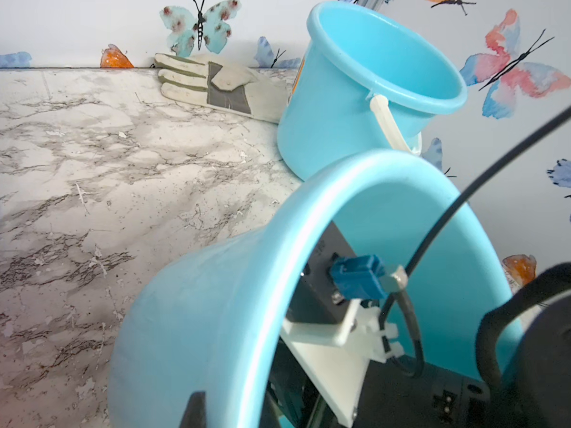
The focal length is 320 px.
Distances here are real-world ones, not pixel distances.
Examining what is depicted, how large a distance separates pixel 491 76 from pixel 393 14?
0.740ft

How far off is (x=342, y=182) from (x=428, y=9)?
72.0 cm

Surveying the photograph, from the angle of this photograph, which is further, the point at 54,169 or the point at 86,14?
the point at 86,14

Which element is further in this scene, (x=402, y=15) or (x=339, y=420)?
(x=402, y=15)

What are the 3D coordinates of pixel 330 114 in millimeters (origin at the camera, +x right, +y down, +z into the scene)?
(51, -115, 422)

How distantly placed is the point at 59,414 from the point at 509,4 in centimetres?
79.7

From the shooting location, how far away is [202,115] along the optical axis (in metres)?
0.498

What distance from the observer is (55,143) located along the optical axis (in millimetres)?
347

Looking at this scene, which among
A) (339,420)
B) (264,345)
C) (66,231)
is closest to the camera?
(264,345)

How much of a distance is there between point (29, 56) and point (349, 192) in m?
0.549

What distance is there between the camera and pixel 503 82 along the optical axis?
63.0 cm

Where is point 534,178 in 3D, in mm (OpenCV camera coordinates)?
(399, -54, 627)

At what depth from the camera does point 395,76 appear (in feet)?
1.743

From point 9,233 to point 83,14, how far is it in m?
0.343

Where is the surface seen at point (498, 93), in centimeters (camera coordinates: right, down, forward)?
(35.1, -19.1, 63.8)

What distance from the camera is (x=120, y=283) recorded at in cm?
29.2

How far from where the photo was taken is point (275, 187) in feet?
1.555

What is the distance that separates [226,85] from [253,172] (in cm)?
19.5

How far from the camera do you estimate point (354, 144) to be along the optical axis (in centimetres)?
43.6

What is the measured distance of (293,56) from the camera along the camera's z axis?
29.73 inches

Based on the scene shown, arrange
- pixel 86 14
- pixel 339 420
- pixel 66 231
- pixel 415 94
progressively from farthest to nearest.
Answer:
pixel 86 14
pixel 415 94
pixel 66 231
pixel 339 420

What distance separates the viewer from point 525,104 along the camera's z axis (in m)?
0.617

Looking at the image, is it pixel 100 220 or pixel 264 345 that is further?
pixel 100 220
